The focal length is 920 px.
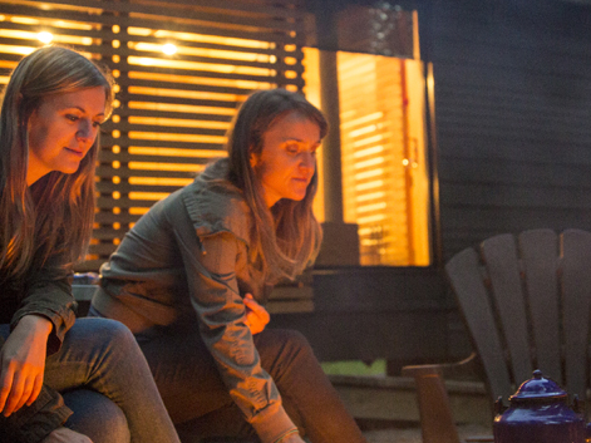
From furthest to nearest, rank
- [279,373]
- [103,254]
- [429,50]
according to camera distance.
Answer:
[429,50], [103,254], [279,373]

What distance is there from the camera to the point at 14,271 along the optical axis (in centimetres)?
207

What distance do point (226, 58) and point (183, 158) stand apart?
0.69m

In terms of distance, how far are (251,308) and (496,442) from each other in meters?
0.88

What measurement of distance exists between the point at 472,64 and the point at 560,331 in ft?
12.2

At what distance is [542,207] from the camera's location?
6710mm

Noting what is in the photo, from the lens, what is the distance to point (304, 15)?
5.86 metres

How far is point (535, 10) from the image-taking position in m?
6.78

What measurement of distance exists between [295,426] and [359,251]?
4.43 m

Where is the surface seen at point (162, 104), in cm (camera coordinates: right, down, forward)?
(-78, -69, 542)

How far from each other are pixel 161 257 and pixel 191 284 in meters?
0.20

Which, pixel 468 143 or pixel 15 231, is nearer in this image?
pixel 15 231

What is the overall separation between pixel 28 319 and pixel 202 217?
1.89 feet

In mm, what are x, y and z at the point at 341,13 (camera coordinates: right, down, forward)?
(318, -1410, 6209)

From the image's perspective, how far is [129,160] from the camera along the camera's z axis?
5278mm

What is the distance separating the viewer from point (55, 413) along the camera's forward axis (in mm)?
1851

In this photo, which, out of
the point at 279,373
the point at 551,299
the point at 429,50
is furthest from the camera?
the point at 429,50

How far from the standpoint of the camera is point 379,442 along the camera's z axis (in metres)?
5.41

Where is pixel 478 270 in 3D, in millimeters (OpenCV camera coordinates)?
(638, 170, 3156)

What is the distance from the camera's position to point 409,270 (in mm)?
6075

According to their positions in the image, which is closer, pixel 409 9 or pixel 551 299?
pixel 551 299

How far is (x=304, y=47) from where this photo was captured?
584cm

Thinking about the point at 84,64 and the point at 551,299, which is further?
the point at 551,299
